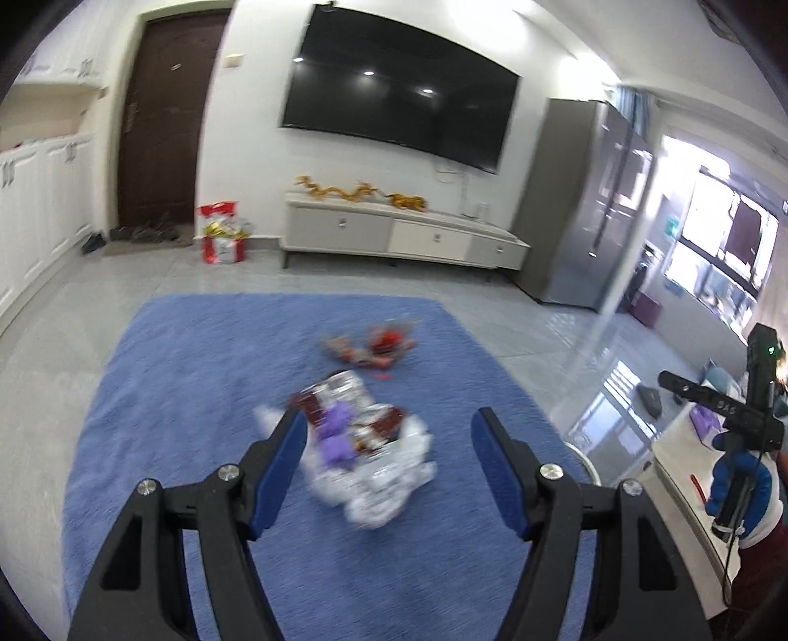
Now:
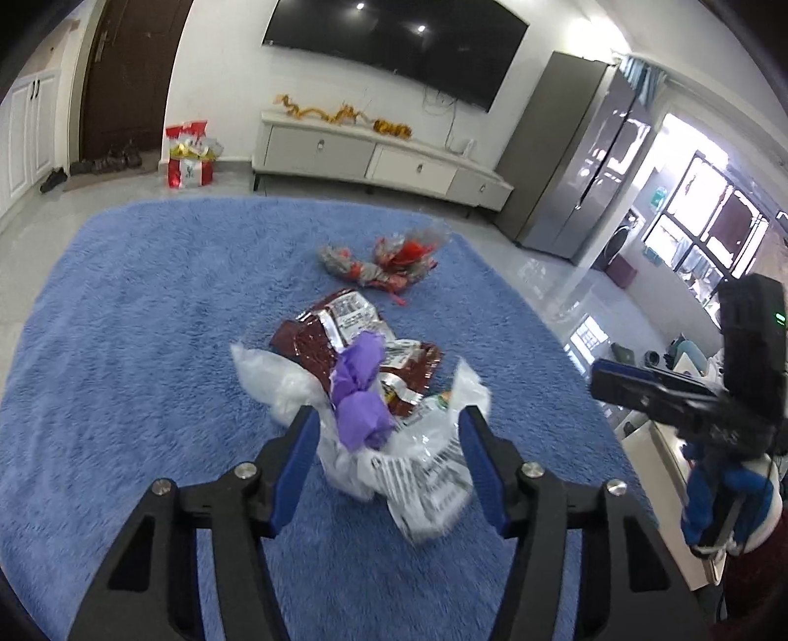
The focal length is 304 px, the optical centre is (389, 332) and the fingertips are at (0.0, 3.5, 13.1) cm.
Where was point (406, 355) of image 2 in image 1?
[376, 415]
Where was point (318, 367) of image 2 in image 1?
[314, 421]
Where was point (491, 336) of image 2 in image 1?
[461, 398]
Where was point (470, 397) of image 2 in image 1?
[412, 443]
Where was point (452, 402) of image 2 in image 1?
[401, 446]
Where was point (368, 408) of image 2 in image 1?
[339, 445]
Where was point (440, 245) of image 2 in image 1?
[416, 329]
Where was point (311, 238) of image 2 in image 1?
[320, 328]
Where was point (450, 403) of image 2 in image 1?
[400, 447]
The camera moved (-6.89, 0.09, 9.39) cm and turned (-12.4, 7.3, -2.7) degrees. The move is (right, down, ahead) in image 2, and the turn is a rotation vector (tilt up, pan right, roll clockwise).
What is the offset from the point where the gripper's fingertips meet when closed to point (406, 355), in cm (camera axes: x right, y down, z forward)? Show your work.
Same point in image 1: (376, 415)
Lens distortion: small
With the camera's turn undone = (376, 415) rotated by (12.4, -7.3, 2.7) degrees = (335, 346)
Parallax in x = 335 - 406 = -71 px
Pixels from centre = 335 - 389 = -54 px
Depth = (focal length * move right - pixels from centre * move ahead) / parallax = (304 * (-6.89) - (-54) * 9.39) / (-71) = (-2094.56 - (-507.06)) / (-71) = -1587.5 / (-71) = 22.4 cm
Right of the camera = (x - centre x) * depth / focal length = (406 - 389) * 22.4 / 304 = 1.3 cm
Down from the camera = (y - centre y) * depth / focal length = (355 - 332) * 22.4 / 304 = 1.7 cm
Offset = (right, down, depth) - fingertips = (1.3, 1.7, 22.4) - (0.0, 3.5, 13.1) = (1.3, -1.8, 9.3) cm
Between the fingers? no
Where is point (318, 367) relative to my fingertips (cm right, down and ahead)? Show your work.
Same point in image 1: (314, 421)
Lens distortion: too large to triangulate
Depth by eye: about 19.7 cm
Right of the camera = (x - centre x) * depth / focal length = (318 - 389) * 19.7 / 304 = -4.6 cm
Down from the camera = (y - centre y) * depth / focal length = (367 - 332) * 19.7 / 304 = 2.3 cm
Offset = (right, down, depth) - fingertips = (-4.6, 2.3, 19.7) - (0.0, 3.5, 13.1) = (-4.6, -1.2, 6.6) cm
Between the fingers? no
